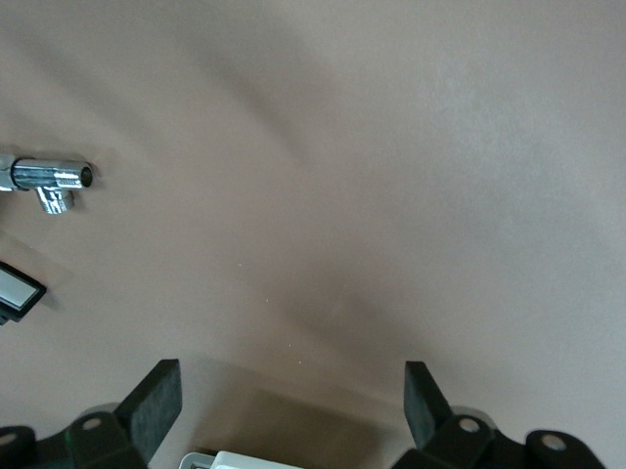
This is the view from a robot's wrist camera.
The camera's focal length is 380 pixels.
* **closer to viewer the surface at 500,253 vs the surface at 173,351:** the surface at 500,253
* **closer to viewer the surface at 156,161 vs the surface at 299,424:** the surface at 156,161
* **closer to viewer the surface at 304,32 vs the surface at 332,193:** the surface at 304,32
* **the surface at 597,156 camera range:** 25 centimeters
